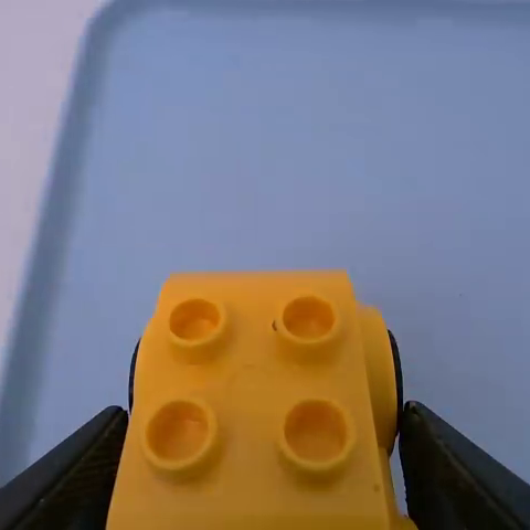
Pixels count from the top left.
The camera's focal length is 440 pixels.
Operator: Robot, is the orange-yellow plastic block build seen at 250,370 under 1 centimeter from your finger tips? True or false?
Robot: False.
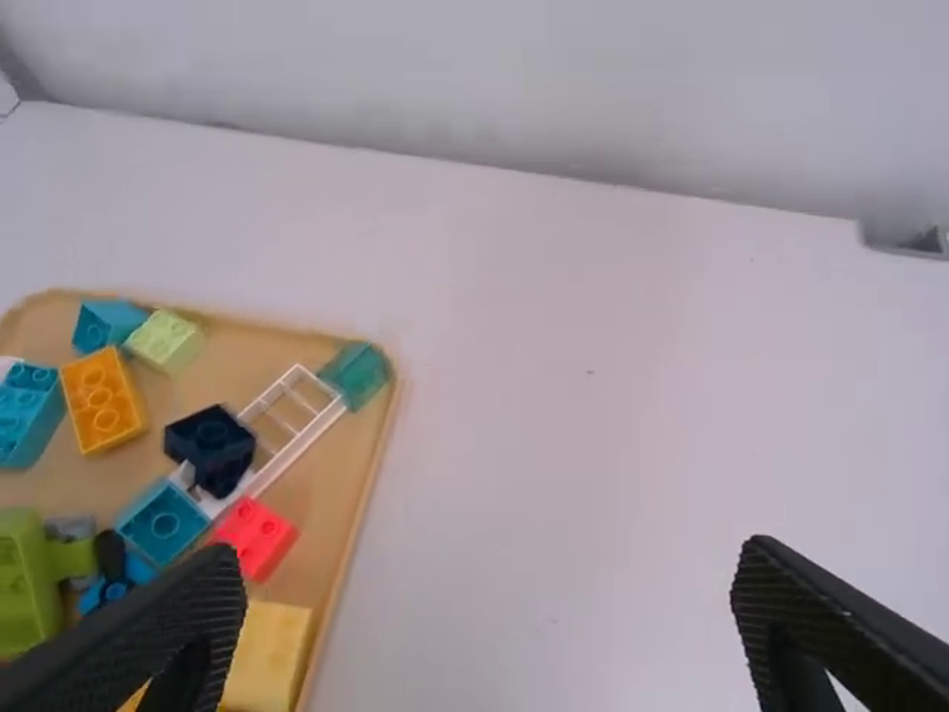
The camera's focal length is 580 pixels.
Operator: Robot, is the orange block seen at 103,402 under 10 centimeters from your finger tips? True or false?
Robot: False.
